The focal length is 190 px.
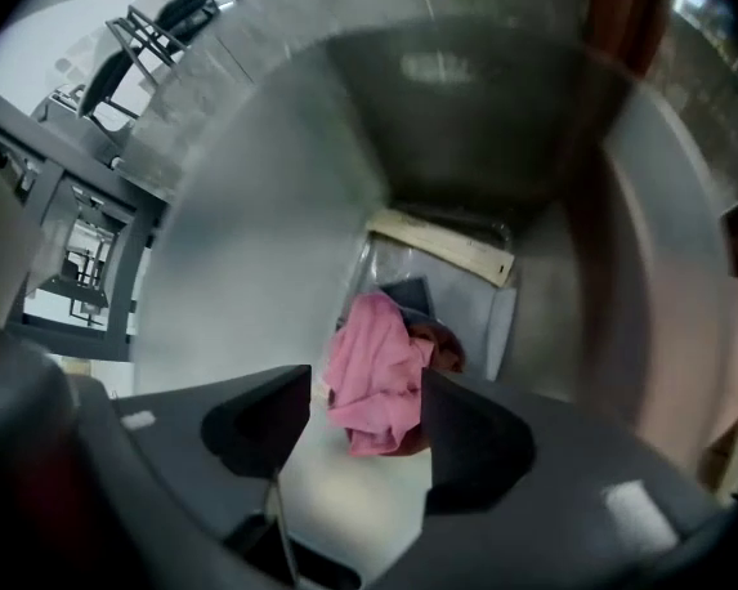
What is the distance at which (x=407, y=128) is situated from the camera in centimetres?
16.6

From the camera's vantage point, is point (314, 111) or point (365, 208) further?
point (365, 208)

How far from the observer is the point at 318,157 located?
0.229 meters

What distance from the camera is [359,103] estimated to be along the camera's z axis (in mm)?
148

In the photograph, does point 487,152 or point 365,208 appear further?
point 365,208

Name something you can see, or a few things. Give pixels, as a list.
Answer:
- pink-red towel [374,379]
- grey basket [253,250]

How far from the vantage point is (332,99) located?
0.146 metres

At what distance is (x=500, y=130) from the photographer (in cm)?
13.6

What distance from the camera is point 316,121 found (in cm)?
17.4

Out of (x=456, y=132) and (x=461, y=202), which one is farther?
(x=461, y=202)

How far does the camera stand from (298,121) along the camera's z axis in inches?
6.84

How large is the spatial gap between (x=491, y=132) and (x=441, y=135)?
0.055 meters

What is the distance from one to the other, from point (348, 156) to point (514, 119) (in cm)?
20.1

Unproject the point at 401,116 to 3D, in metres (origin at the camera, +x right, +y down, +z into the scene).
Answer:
(0.034, -0.185, 0.153)

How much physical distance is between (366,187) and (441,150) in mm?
134

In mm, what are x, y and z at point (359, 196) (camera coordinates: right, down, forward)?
(-15, -168, 306)

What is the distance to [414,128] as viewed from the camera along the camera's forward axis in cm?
16.4

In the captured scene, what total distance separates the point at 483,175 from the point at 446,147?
0.064 m
